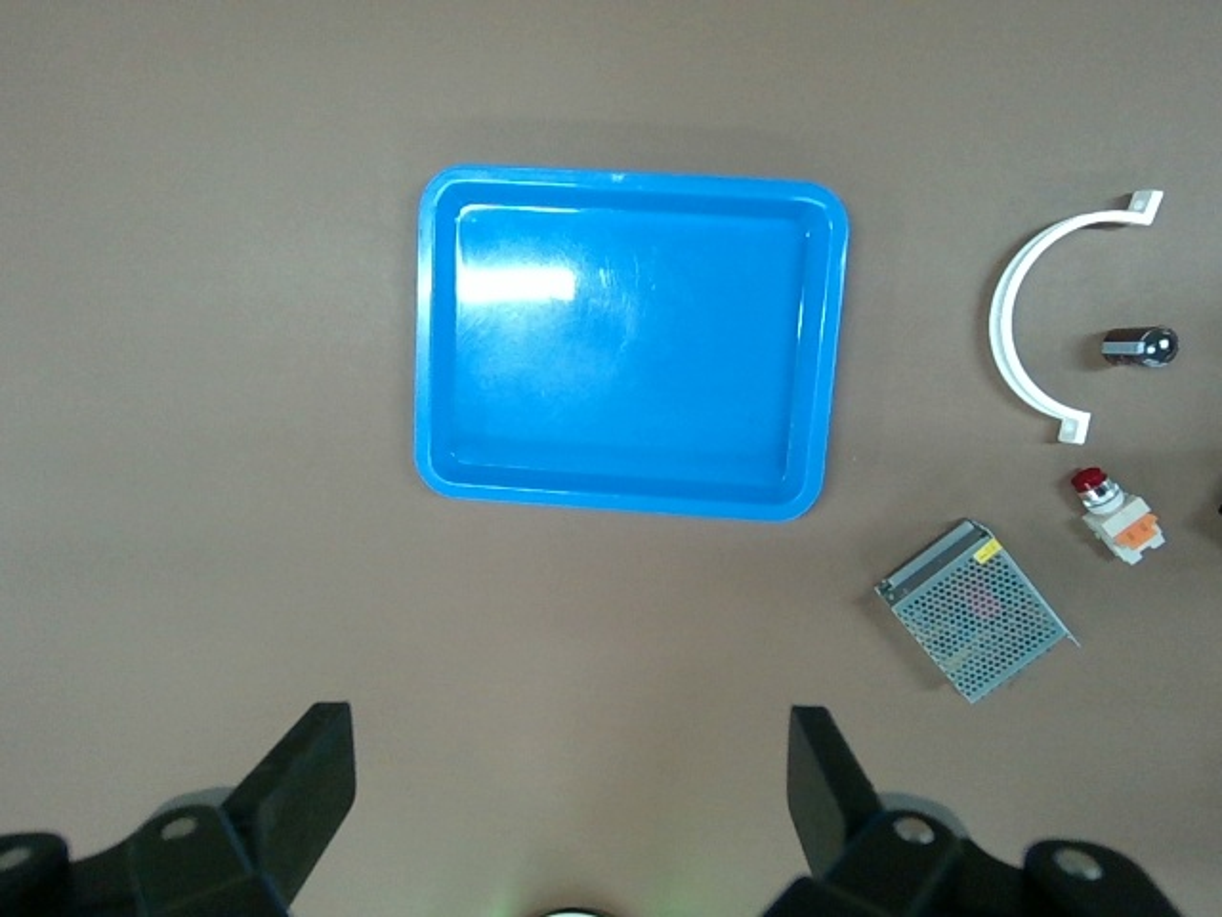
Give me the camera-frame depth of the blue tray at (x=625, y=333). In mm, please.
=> Estimated at 613 mm.
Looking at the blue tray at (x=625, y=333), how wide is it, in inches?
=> Just about 13.1 in.
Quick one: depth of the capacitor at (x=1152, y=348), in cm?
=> Close to 54.7 cm.
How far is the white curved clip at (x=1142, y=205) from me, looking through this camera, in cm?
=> It's roughly 55.7 cm from the lens.
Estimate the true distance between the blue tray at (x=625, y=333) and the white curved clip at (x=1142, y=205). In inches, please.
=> Around 16.0 in, point to point.
